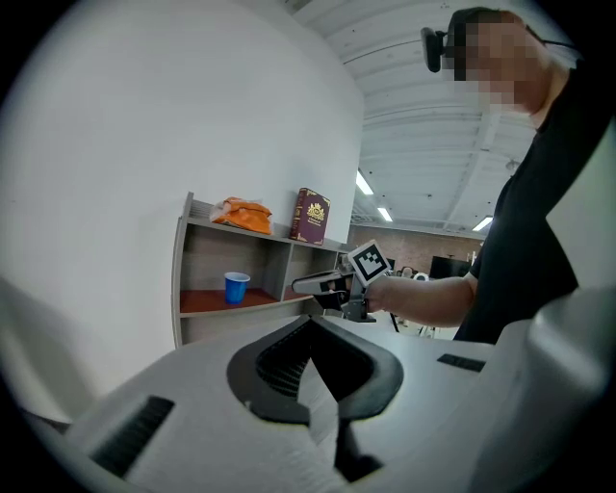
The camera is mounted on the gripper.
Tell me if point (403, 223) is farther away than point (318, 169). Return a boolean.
True

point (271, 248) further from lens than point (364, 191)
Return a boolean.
False

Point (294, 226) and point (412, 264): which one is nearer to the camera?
Point (294, 226)

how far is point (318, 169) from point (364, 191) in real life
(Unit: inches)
Around 86.6 in

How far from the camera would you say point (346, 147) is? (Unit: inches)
Around 35.4 in

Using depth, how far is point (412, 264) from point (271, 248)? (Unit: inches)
Around 203.0 in

